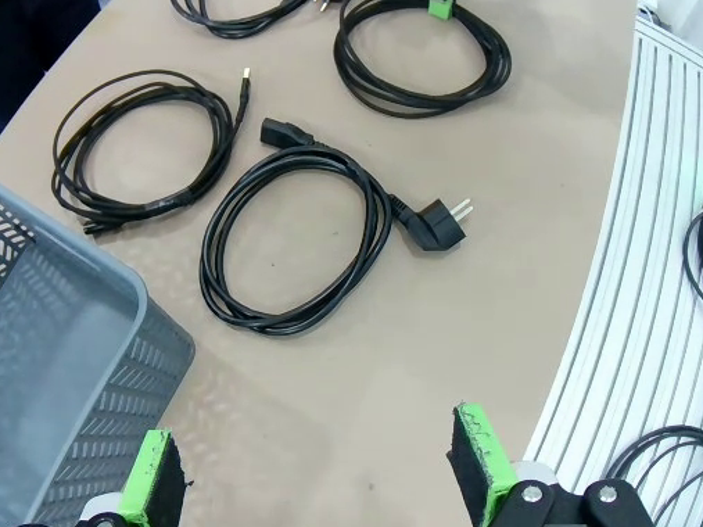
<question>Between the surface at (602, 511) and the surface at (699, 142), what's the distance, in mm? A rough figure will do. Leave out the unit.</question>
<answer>745</answer>
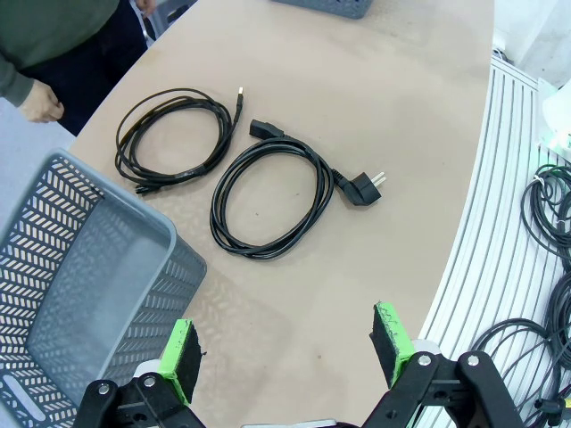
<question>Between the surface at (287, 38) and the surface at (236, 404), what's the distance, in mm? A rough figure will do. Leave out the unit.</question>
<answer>545</answer>
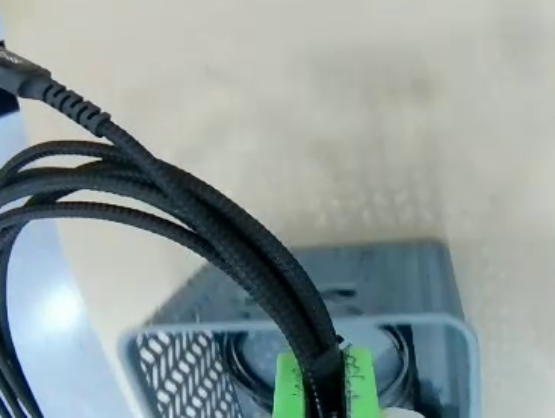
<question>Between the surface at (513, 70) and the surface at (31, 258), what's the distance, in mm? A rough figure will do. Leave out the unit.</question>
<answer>1505</answer>
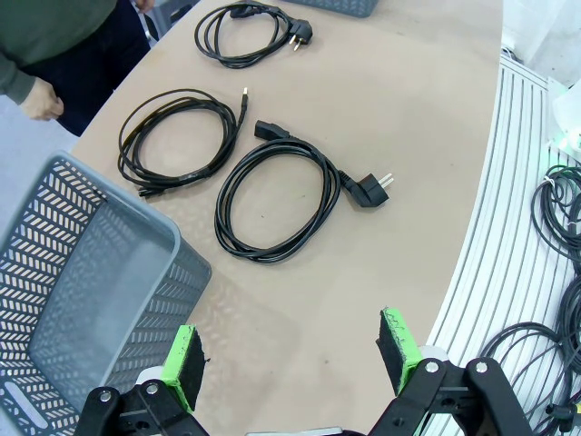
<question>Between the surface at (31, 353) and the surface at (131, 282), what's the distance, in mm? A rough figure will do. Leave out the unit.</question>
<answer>222</answer>
